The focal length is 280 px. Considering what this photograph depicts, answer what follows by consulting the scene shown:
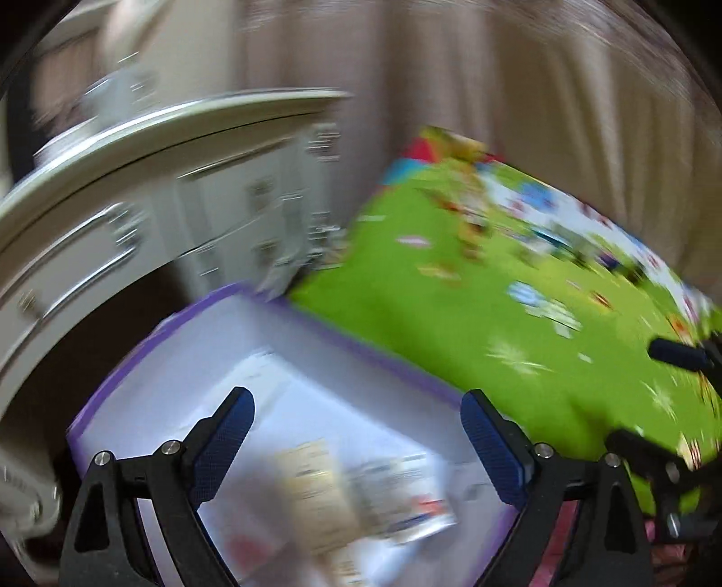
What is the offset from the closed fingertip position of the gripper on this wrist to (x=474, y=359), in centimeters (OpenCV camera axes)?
(9.5, 0.4, 7.6)

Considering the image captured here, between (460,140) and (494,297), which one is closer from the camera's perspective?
(494,297)

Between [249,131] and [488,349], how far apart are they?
40.3cm

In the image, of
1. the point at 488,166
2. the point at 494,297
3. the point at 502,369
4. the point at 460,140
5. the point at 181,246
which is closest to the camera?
the point at 502,369

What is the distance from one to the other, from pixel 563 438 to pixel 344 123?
2.389ft

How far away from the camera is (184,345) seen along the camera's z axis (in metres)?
0.246

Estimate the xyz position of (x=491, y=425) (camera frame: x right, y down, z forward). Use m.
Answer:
(0.045, 0.038, 0.079)

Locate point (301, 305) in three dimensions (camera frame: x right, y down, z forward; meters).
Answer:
(-0.052, -0.006, 0.263)

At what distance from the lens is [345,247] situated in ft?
0.948

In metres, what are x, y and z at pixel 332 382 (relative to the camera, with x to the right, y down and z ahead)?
(-0.025, 0.075, 0.284)

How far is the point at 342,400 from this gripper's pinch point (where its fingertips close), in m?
0.183

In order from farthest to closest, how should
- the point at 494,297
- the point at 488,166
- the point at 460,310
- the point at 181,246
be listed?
the point at 488,166, the point at 181,246, the point at 494,297, the point at 460,310

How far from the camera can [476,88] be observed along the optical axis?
45.3 centimetres

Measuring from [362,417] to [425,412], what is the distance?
0.302ft

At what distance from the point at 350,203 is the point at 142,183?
1.904ft

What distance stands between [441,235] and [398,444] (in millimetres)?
226

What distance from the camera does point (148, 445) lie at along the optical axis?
0.219 meters

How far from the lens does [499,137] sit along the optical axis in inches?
20.77

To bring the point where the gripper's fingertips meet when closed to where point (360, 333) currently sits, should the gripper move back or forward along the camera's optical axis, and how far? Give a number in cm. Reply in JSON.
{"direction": "forward", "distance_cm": 10.3}

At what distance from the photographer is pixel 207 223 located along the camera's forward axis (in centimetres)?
33.4

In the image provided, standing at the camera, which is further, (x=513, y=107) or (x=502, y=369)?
(x=513, y=107)

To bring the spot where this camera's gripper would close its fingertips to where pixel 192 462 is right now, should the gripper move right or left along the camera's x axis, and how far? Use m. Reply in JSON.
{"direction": "left", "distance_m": 0.046}

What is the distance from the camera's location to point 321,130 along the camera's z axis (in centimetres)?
43.3

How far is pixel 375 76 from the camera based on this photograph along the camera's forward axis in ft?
1.611

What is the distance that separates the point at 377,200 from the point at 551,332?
24.2 centimetres

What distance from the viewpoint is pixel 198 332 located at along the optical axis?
0.841ft

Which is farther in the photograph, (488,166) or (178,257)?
(488,166)
